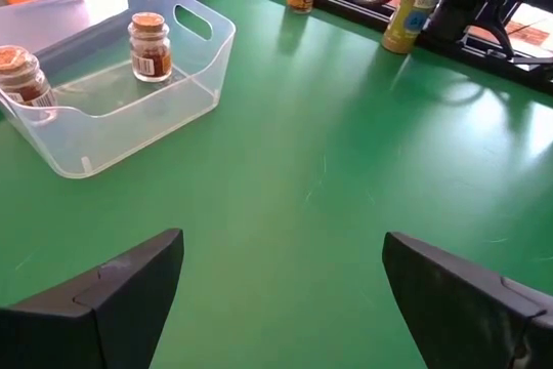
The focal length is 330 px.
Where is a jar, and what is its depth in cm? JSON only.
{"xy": [147, 27], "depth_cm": 31.4}
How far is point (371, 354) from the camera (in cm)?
22.0
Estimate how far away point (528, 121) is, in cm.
41.7
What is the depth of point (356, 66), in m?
0.443
